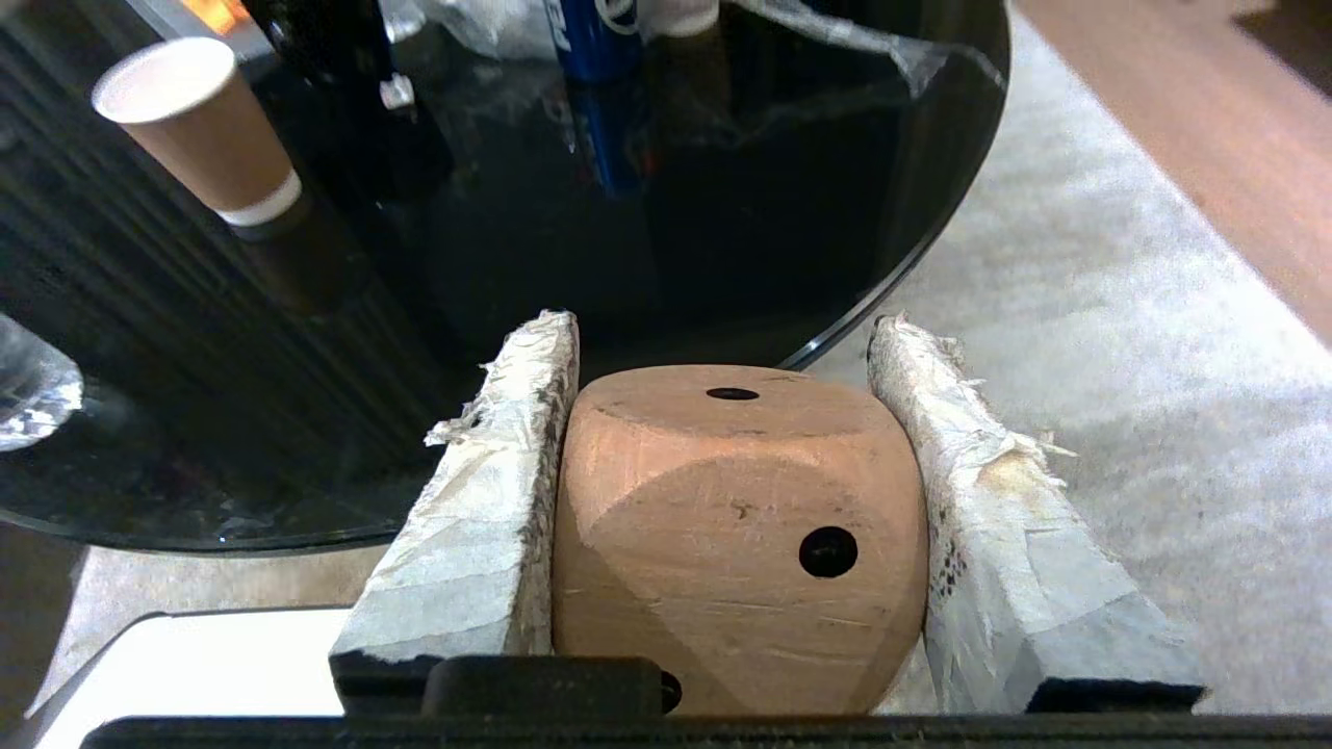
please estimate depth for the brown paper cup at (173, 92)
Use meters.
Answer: Approximately 0.389 meters
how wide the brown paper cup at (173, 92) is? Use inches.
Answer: Approximately 2.8 inches
